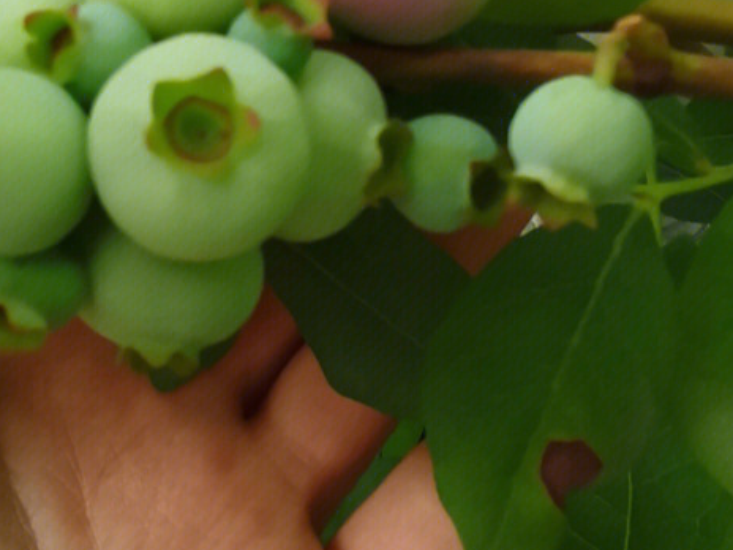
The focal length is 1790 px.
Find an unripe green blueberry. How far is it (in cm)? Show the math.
Position in the image: (196, 147)
Edge pixels: (195, 33), (201, 256)
Size in the image = sqrt((201 - 195)**2 + (256 - 33)**2) = 223 px
True size ~ 1.3 cm
Depth = focal length * true size / size in the image = 1790 * 1.3 / 223 = 10.4 cm
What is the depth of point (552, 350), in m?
0.139
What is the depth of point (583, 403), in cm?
13.9
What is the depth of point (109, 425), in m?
0.216
